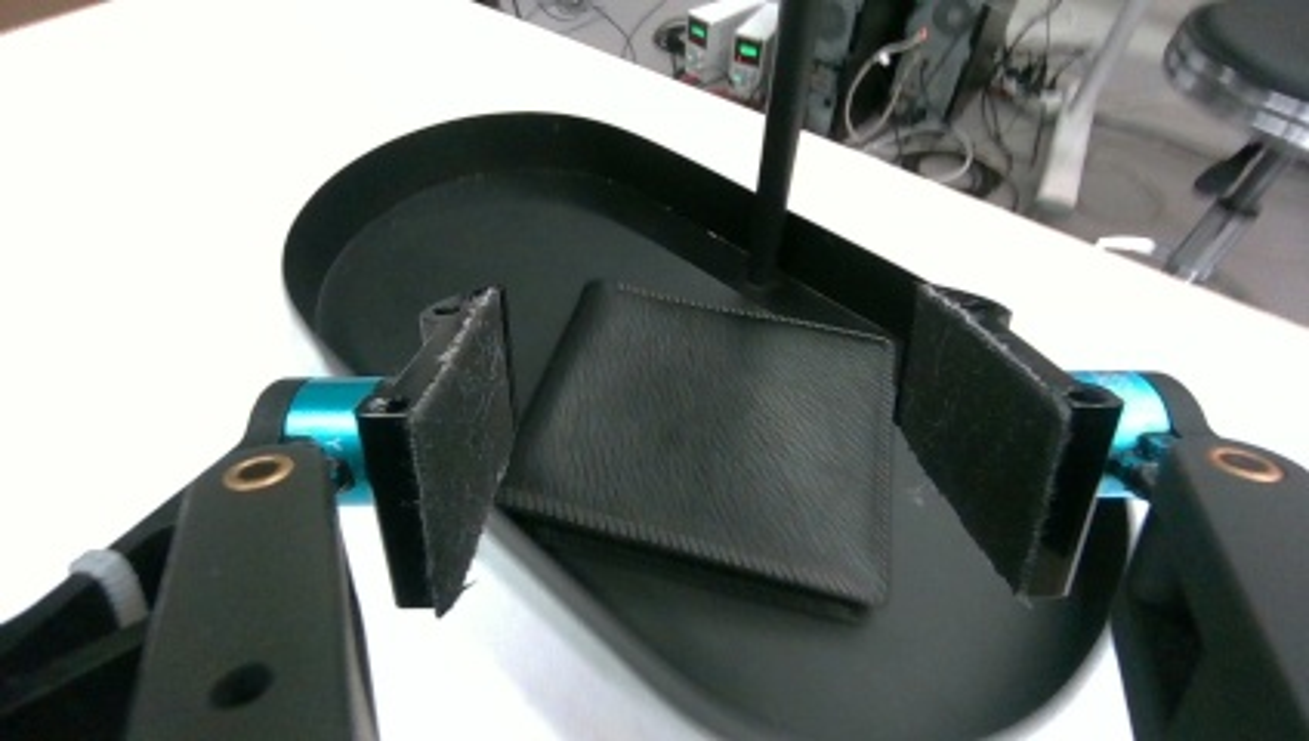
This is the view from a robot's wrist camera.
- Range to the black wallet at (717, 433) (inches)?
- It's roughly 8.0 inches from the lens.
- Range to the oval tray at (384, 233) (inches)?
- It's roughly 11.1 inches from the lens.
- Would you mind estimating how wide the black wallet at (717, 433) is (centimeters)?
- My estimate is 10.9 centimeters.
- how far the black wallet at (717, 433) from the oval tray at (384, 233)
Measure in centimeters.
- Straight line: 17.3 centimeters.
